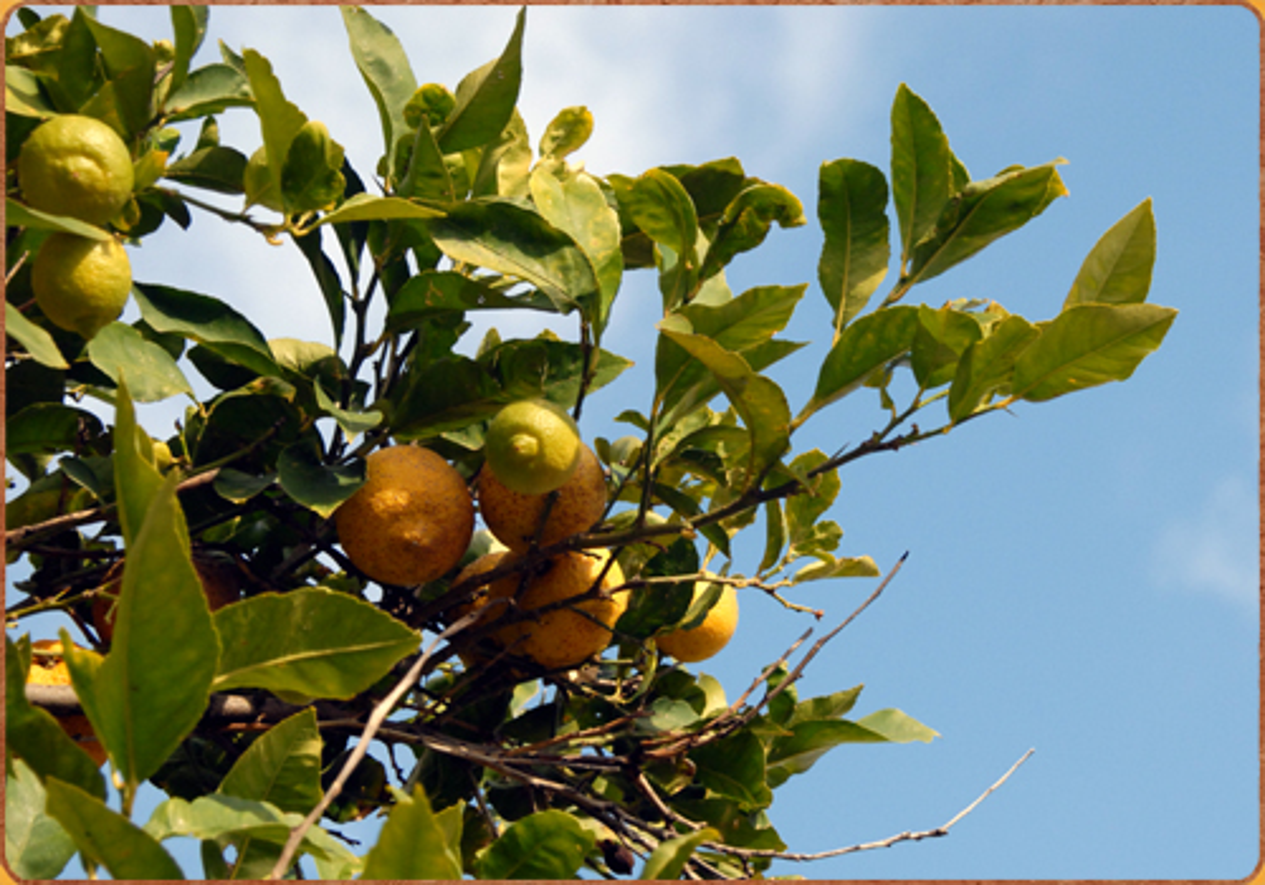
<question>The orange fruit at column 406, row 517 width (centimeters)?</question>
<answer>Somewhere near 7.0 cm.</answer>
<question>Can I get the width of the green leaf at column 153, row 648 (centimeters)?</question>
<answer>5.5 cm or so.</answer>
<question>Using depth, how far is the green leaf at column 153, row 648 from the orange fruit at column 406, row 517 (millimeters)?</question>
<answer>Close to 235 mm.</answer>
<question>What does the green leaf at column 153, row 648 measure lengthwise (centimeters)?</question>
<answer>I'd guess 11.4 cm.</answer>
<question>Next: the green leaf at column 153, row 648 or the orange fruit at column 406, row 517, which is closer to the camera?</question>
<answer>Should be the green leaf.</answer>
